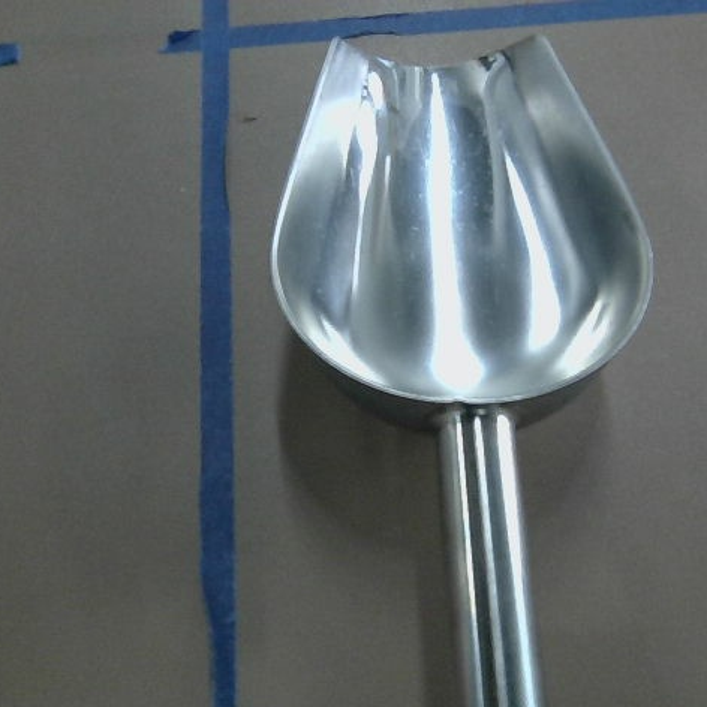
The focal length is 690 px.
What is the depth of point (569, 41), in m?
0.258
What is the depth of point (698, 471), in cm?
20.4
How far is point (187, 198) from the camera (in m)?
0.234
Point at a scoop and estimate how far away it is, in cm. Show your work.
Location: (462, 258)
Endpoints: (373, 408), (650, 283)
Apparent size = √((650 − 373)² + (408 − 283)²) = 304 px
Real size ≈ 8.5 cm
Depth = focal length × real size ÷ apparent size = 690 × 8.5 ÷ 304 = 19.3 cm
